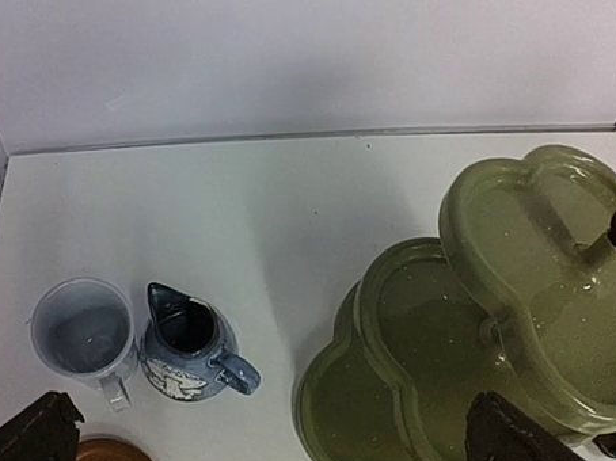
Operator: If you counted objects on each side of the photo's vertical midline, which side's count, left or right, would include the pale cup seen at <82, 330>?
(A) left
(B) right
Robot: A
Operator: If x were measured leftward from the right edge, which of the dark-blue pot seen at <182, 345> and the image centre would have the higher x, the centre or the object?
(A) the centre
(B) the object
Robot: B
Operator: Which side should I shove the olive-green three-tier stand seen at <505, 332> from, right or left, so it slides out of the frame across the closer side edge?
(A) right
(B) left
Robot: B
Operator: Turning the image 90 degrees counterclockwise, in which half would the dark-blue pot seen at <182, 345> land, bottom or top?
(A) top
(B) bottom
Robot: B
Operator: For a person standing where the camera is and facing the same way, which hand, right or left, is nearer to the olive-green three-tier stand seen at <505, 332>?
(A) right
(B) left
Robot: A
